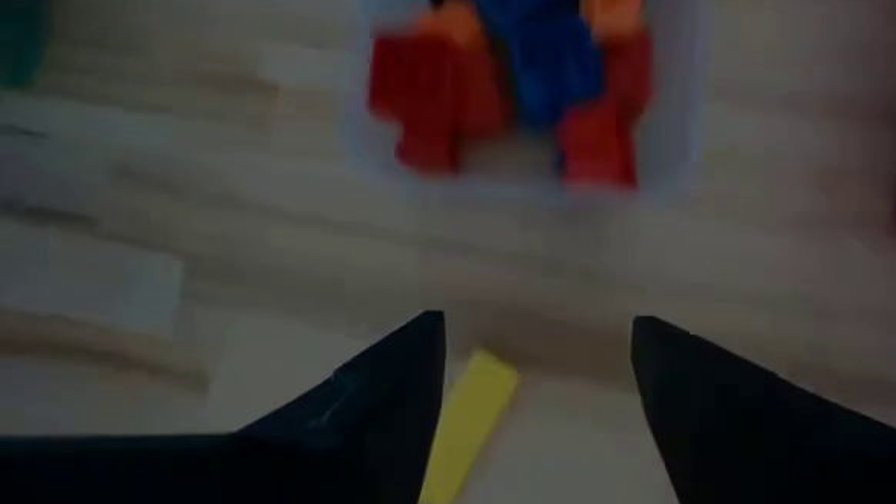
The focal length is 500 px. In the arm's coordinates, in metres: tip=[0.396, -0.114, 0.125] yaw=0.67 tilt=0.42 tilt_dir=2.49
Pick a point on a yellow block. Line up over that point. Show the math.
Yellow block: pixel (484, 389)
Spot straight below the gripper: (550, 297)
Offset right in the picture ≈ -0.030 m
Offset up in the picture ≈ -0.041 m
Picture right, in the arm's axes = (cos(yaw), sin(yaw)) = (cos(0.67), sin(0.67)) = (0.784, 0.621)
Picture up, in the arm's axes = (-sin(yaw), cos(yaw)) = (-0.621, 0.784)
Move = offset right × picture right + offset up × picture up = -0.030 × (0.784, 0.621) + (-0.041) × (-0.621, 0.784) = (0.002, -0.051) m
New position = tip + move = (0.396, -0.114) + (0.002, -0.051) = (0.398, -0.165) m
Distance to move = √(0.002² + (-0.051)²) = 0.051 m
Lined up before the move (within 0.02 m)? 0.051 ≥ 0.02, so no
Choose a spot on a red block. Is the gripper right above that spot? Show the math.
Red block: pixel (593, 128)
Spot straight below the gripper: (550, 297)
Offset right in the picture ≈ 0.017 m
Offset up in the picture ≈ 0.066 m
Picture right, in the arm's axes = (cos(yaw), sin(yaw)) = (cos(0.67), sin(0.67)) = (0.784, 0.621)
Picture up, in the arm's axes = (-sin(yaw), cos(yaw)) = (-0.621, 0.784)
Move = offset right × picture right + offset up × picture up = 0.017 × (0.784, 0.621) + 0.066 × (-0.621, 0.784) = (-0.028, 0.062) m
New position = tip + move = (0.396, -0.114) + (-0.028, 0.062) = (0.368, -0.052) m
Distance to move = √((-0.028)² + 0.062²) = 0.068 m
Lined up (within 0.02 m)? 0.068 ≥ 0.02, so no
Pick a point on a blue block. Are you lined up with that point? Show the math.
Blue block: pixel (556, 56)
Spot straight below the gripper: (550, 297)
Offset right in the picture ≈ 0.002 m
Offset up in the picture ≈ 0.099 m
Picture right, in the arm's axes = (cos(yaw), sin(yaw)) = (cos(0.67), sin(0.67)) = (0.784, 0.621)
Picture up, in the arm's axes = (-sin(yaw), cos(yaw)) = (-0.621, 0.784)
Move = offset right × picture right + offset up × picture up = 0.002 × (0.784, 0.621) + 0.099 × (-0.621, 0.784) = (-0.060, 0.079) m
New position = tip + move = (0.396, -0.114) + (-0.060, 0.079) = (0.336, -0.035) m
Distance to move = √((-0.060)² + 0.079²) = 0.099 m
Lined up (within 0.02 m)? 0.099 ≥ 0.02, so no
